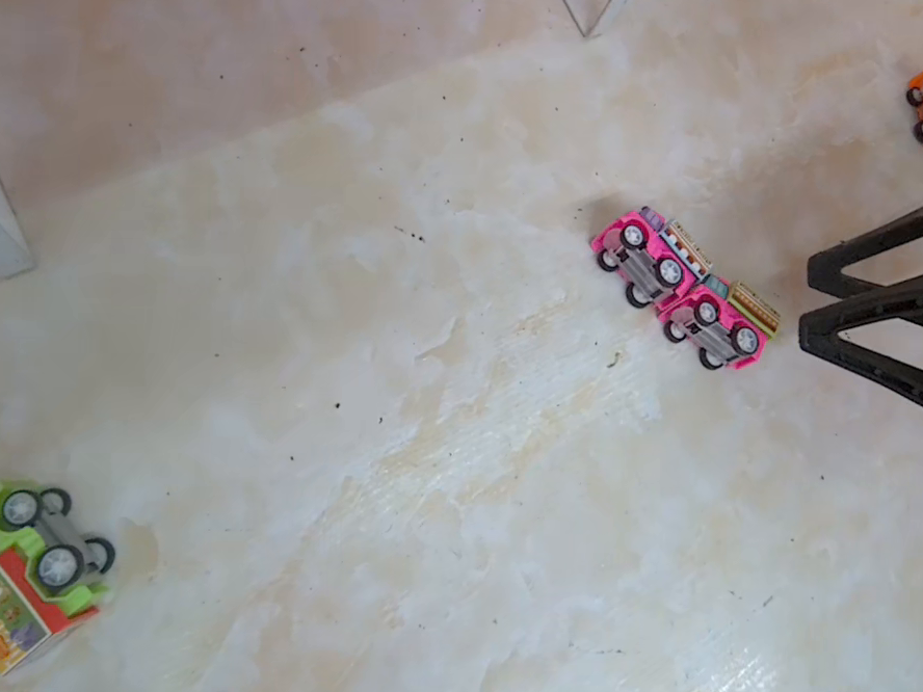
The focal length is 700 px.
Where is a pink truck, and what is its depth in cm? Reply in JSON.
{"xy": [643, 247], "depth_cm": 32.3}
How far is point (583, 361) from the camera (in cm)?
32.9
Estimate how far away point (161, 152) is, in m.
0.29
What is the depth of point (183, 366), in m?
0.28
